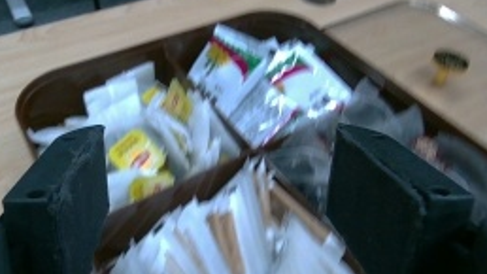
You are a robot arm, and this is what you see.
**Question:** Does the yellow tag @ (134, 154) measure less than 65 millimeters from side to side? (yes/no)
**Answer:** yes

